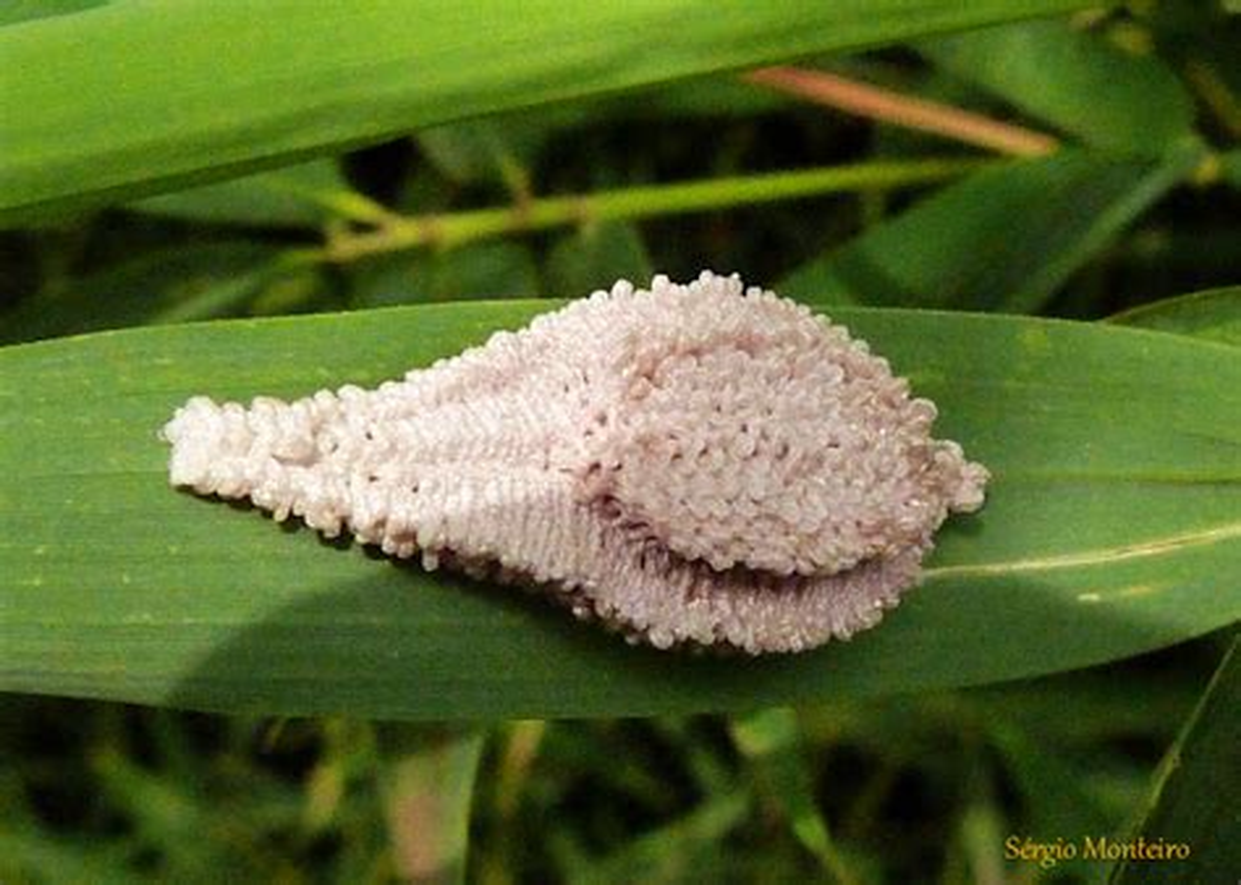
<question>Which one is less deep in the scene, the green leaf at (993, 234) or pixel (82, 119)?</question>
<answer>Pixel (82, 119).</answer>
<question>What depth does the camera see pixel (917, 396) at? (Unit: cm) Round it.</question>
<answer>12 cm.</answer>
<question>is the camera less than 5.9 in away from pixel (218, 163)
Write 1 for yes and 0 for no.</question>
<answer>1</answer>
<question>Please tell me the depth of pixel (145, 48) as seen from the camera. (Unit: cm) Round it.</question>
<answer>10 cm.</answer>
